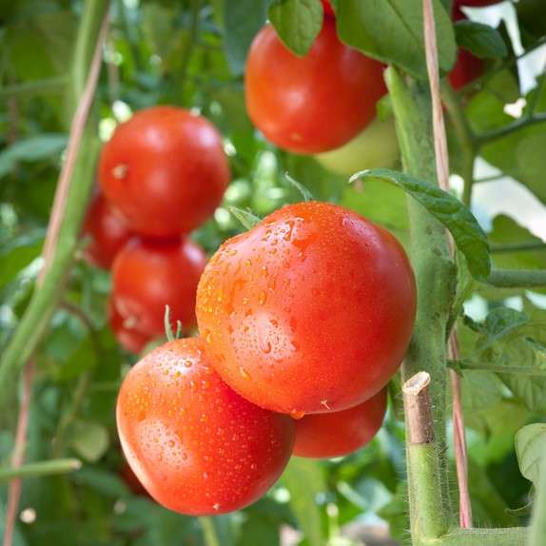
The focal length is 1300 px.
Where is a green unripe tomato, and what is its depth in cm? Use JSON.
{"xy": [364, 150], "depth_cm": 69.7}
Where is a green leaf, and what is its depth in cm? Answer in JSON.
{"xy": [443, 215], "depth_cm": 43.5}
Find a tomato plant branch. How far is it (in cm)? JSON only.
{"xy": [427, 287], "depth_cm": 47.9}
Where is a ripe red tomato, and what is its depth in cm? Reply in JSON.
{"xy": [308, 310], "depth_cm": 43.2}
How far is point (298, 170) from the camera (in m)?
0.847
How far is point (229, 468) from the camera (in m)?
0.472
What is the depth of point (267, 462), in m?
0.477
